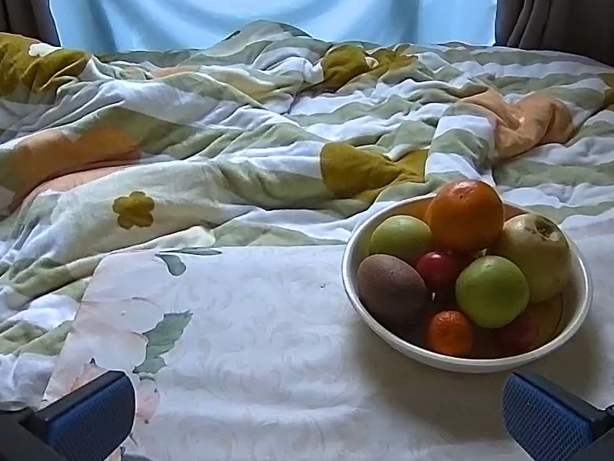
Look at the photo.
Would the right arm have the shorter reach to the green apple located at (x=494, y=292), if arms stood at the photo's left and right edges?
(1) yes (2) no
(1)

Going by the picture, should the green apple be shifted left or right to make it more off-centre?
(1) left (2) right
(2)

